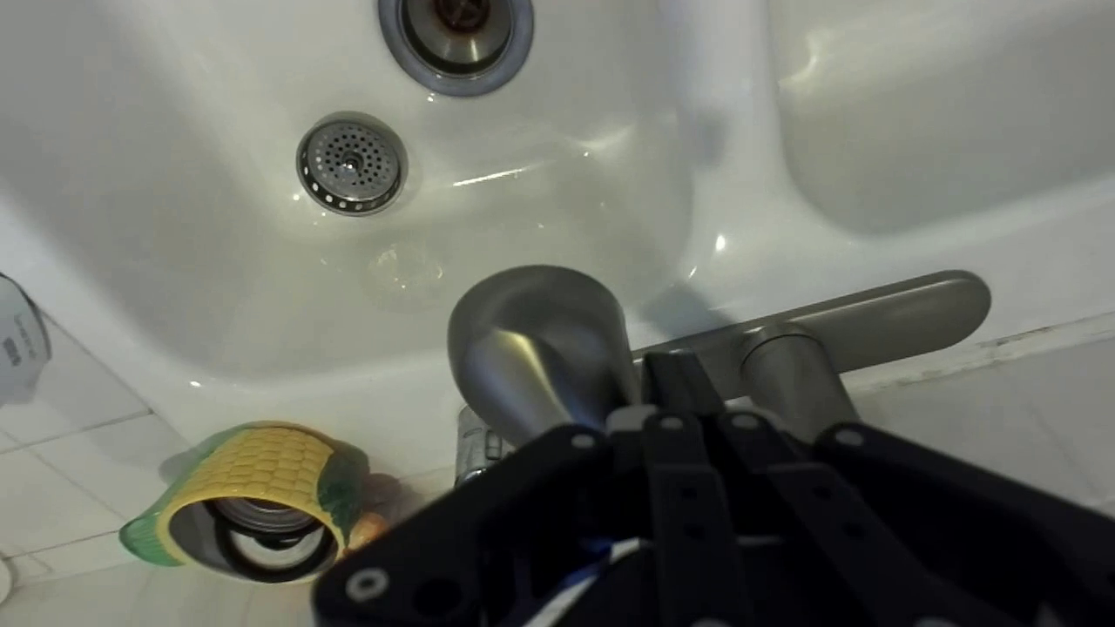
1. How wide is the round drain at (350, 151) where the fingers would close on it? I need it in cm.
8.3 centimeters
